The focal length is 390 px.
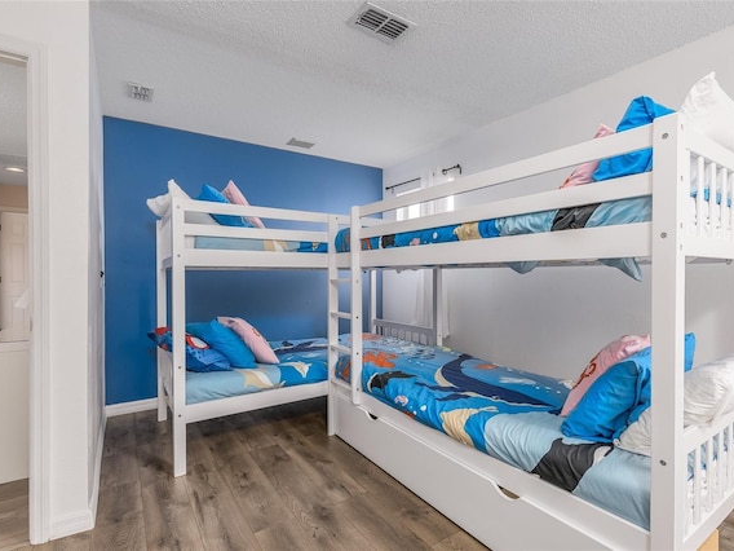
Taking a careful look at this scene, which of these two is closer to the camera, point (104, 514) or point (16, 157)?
point (104, 514)

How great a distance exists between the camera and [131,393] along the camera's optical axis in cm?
327

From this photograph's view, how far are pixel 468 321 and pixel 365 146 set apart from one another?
1.98 m

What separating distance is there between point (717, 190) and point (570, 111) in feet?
5.41

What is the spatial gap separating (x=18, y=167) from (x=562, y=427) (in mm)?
3971

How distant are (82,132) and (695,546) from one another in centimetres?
270

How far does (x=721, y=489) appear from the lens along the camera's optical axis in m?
1.32

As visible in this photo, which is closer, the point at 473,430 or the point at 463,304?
the point at 473,430

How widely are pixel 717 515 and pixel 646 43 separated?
2.31 meters

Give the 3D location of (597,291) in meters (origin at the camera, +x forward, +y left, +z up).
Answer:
(2.59, -1.55, -0.11)

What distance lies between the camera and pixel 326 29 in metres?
2.05

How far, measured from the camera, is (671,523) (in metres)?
1.03

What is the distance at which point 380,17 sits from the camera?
1.95 meters

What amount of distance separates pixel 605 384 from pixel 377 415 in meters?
1.31

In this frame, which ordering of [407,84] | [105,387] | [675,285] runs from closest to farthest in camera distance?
[675,285]
[407,84]
[105,387]

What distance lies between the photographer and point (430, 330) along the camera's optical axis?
353 centimetres

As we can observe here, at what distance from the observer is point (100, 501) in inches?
76.8

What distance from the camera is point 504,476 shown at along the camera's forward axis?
1507 millimetres

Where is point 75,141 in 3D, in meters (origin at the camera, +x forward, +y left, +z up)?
(1.72, 1.26, 0.58)

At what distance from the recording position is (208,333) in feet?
8.49

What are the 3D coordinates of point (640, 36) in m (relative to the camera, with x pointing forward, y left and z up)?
(2.09, -1.49, 1.30)

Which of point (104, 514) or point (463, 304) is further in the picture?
point (463, 304)

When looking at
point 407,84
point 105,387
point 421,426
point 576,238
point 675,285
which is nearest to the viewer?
point 675,285
